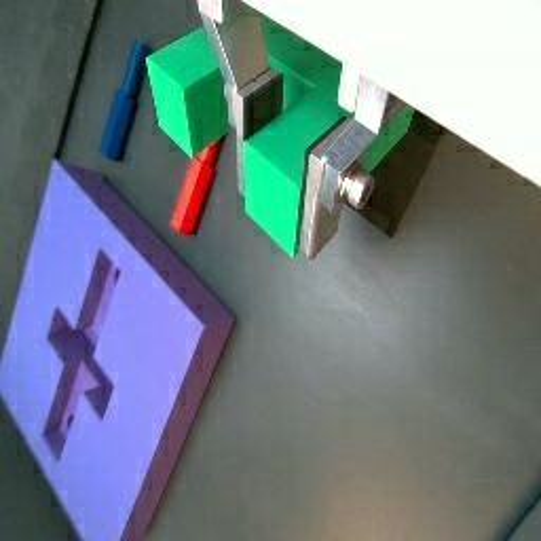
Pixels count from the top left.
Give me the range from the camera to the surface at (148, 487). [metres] 0.318
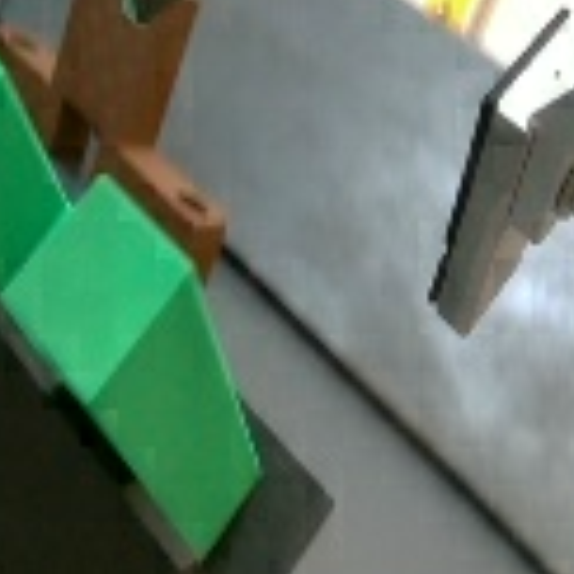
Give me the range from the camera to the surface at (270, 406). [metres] 0.341
